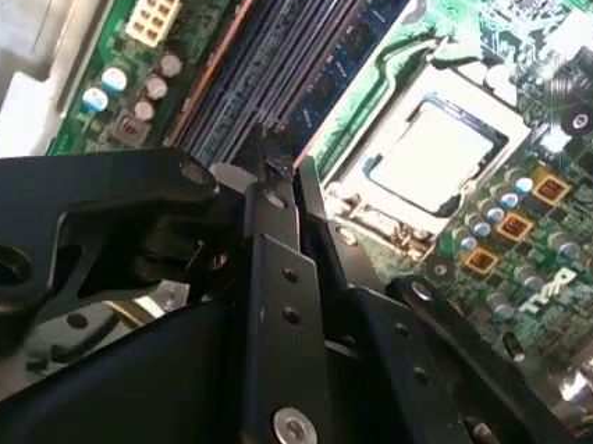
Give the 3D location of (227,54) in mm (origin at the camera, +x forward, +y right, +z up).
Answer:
(172, -22, 53)

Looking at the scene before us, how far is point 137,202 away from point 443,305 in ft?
0.226

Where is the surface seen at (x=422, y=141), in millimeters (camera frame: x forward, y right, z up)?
(193, 43, 28)

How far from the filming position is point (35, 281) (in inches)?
2.66

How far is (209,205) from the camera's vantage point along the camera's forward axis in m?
0.109

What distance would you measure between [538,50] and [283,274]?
137 mm

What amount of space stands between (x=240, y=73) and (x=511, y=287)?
0.472 ft

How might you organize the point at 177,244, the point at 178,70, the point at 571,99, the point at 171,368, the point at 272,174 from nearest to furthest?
the point at 171,368, the point at 177,244, the point at 272,174, the point at 178,70, the point at 571,99

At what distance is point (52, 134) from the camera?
0.198 meters

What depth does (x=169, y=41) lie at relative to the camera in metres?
0.166

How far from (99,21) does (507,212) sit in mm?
161

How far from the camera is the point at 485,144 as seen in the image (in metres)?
0.195

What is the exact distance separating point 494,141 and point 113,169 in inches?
5.62

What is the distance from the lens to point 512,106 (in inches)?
7.47

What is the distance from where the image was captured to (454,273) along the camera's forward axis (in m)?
0.230

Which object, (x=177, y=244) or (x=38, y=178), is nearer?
(x=38, y=178)

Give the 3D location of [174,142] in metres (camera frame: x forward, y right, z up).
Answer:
(0.183, -0.041, 0.027)

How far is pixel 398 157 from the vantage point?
0.196 metres

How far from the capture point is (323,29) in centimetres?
17.0

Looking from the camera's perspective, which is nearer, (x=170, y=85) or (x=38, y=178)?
(x=38, y=178)

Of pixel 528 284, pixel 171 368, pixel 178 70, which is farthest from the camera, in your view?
pixel 528 284

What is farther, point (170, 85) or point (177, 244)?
point (170, 85)

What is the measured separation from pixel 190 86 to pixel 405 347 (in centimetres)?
11.5
